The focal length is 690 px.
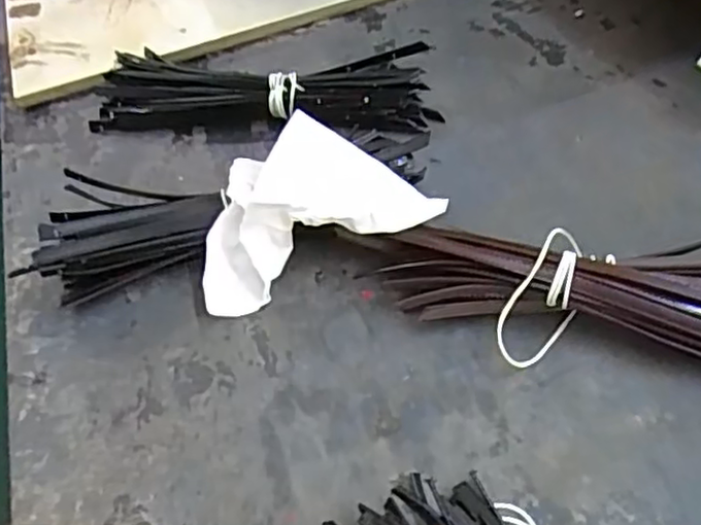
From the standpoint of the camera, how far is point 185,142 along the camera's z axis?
0.520 m

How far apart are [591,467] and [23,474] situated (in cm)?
29.2

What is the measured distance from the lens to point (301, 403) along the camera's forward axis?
37.4 cm

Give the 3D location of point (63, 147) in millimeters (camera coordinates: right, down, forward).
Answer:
(-218, -87, 532)

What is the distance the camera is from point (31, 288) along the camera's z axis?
17.55 inches

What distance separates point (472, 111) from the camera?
0.497 m

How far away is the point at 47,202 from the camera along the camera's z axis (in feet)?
1.632

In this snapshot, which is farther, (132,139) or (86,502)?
(132,139)

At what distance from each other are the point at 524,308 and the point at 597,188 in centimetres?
12.3

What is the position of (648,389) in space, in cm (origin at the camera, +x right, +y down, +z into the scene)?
(15.7, 6.7, 35.5)

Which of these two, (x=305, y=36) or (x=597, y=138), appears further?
(x=305, y=36)

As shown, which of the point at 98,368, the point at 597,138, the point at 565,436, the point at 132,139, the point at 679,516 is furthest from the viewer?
the point at 132,139

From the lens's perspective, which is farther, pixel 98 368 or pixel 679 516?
pixel 98 368

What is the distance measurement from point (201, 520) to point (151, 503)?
0.093 ft

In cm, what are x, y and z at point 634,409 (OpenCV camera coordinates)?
(14.7, 7.6, 35.0)

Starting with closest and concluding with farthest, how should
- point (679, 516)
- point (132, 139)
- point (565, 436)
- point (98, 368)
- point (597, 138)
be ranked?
point (679, 516)
point (565, 436)
point (98, 368)
point (597, 138)
point (132, 139)

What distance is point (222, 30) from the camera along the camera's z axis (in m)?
0.577

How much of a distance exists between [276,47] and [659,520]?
0.454 meters

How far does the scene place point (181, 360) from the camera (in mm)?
401

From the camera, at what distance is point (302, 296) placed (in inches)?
16.49

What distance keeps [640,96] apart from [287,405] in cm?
33.0

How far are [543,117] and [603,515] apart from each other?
0.279 metres

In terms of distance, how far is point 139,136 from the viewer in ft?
1.743
